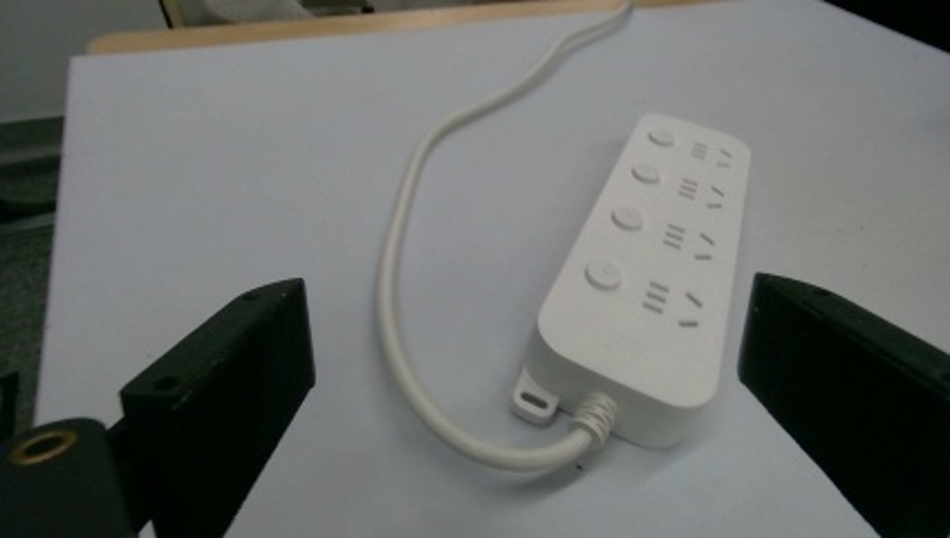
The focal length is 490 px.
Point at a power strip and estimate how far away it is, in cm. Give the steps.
Position in the image: (635, 310)
Endpoints: (568, 258), (726, 308)
Apparent span = sqrt((726 - 568)^2 + (308 - 258)^2) = 166 px
True span: about 6.5 cm
Depth = focal length * true span / apparent span = 490 * 6.5 / 166 = 19.2 cm
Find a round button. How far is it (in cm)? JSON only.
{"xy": [601, 272], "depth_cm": 19.8}
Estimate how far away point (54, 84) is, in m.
1.170
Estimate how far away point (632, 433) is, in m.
0.178
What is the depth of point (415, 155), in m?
0.290
